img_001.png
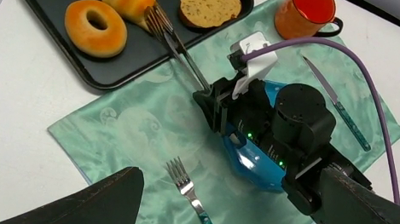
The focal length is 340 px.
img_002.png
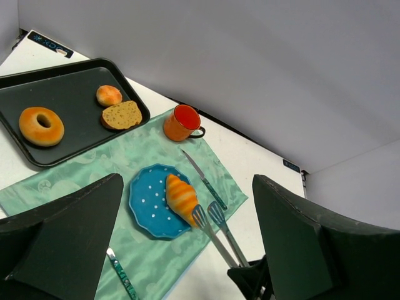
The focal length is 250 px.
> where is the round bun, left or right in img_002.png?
left
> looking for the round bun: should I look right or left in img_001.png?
left
